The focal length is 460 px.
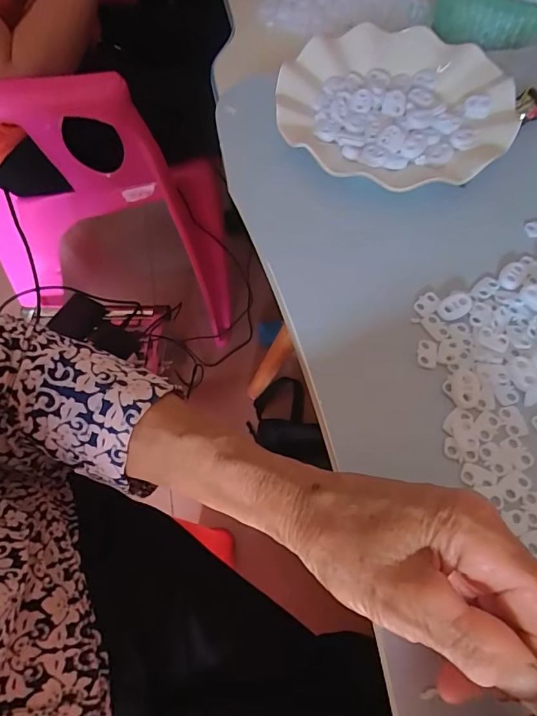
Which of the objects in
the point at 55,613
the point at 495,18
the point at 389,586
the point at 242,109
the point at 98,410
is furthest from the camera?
the point at 495,18

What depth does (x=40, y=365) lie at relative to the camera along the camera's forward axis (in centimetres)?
27.7

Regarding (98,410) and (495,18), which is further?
(495,18)

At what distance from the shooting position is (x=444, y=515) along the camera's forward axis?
0.582 feet

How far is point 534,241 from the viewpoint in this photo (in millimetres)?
326

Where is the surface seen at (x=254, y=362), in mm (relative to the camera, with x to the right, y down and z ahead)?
(-38, 11, 1205)

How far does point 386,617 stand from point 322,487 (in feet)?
0.18

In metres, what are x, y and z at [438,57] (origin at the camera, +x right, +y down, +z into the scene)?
(0.142, -0.250, 0.385)

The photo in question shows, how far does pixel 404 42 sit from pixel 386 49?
16 mm

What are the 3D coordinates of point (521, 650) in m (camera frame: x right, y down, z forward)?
(0.090, 0.103, 0.164)

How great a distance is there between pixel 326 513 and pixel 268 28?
668 mm

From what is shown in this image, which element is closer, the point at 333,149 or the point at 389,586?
the point at 389,586

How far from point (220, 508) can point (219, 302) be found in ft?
2.74

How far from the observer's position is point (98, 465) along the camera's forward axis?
0.874ft

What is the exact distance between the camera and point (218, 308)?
1.06 metres

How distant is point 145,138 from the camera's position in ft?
2.28

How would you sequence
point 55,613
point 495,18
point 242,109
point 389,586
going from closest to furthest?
point 389,586 < point 55,613 < point 242,109 < point 495,18

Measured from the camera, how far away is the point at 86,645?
0.29 metres

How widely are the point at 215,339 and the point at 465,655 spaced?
3.222ft

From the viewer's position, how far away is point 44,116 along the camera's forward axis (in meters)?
0.63

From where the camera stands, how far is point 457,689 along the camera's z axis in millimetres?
182

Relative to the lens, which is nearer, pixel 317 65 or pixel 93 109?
pixel 317 65
